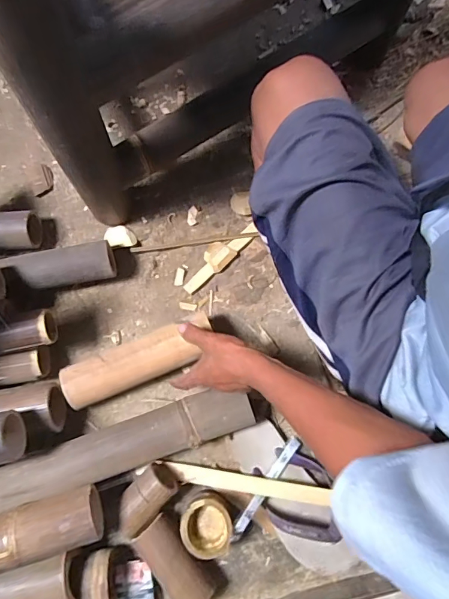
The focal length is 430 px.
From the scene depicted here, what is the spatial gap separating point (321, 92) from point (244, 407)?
1.414ft

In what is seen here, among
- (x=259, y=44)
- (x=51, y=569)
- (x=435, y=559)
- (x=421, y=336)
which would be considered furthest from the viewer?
(x=259, y=44)

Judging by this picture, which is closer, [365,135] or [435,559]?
[435,559]

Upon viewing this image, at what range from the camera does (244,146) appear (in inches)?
31.39

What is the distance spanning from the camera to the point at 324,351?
55.5 centimetres

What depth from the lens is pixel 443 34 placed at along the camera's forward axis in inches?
33.21

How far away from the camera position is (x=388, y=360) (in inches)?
18.14

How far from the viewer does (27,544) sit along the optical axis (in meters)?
0.549

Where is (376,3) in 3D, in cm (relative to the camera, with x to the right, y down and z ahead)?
(24.2, -47.5, 67.1)

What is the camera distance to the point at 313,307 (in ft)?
1.740

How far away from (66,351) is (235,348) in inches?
13.12

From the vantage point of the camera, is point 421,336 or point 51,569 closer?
point 421,336

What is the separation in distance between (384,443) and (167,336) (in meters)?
0.371

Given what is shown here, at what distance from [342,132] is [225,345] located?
287 millimetres

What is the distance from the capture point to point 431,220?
0.477 m

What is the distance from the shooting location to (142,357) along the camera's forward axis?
65.1cm

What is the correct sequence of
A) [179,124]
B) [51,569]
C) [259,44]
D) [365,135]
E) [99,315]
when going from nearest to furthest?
[365,135] → [51,569] → [179,124] → [99,315] → [259,44]

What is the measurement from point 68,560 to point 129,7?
2.300ft

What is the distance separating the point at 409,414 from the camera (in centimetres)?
44.7

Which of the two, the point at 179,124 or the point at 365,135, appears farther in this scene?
the point at 179,124

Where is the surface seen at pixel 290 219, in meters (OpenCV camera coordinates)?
(0.077, -0.096, 0.500)

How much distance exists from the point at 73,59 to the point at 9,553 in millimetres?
589

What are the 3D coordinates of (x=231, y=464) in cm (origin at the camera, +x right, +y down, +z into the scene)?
(1.0, 26.0, 68.5)
